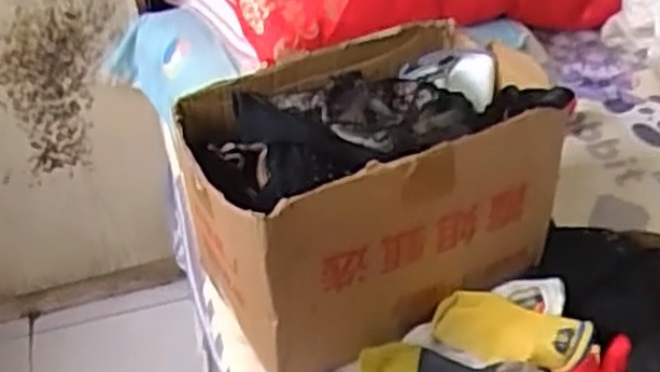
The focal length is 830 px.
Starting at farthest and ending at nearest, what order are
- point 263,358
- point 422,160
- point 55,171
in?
point 55,171 → point 263,358 → point 422,160

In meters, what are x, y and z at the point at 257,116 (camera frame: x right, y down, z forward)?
(-0.062, -0.059, 0.706)

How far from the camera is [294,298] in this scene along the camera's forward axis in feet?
2.32

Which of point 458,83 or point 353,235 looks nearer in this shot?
point 353,235

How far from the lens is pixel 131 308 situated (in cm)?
140.0

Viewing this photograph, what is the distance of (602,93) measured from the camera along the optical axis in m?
1.10

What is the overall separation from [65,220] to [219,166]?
61.5cm

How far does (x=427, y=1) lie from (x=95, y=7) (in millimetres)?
432

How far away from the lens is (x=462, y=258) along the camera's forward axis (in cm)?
75.9

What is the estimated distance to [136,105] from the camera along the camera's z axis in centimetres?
115.1

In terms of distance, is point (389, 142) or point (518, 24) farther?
point (518, 24)

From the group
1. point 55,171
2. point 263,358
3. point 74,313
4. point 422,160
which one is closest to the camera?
point 422,160

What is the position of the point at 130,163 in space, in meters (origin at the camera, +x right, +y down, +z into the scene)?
(-0.297, -0.034, 1.225)

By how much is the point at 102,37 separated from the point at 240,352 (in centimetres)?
51.6

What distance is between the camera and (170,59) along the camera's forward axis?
3.390ft

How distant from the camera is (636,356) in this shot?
0.70m

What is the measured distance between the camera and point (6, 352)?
136.7 centimetres

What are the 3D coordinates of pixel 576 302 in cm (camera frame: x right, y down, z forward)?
(22.4, 10.6, 77.2)

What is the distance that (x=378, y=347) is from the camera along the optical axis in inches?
29.86

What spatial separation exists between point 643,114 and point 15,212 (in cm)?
88.7

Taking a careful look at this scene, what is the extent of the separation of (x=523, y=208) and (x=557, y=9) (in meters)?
0.46

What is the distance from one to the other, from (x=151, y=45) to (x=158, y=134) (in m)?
0.14
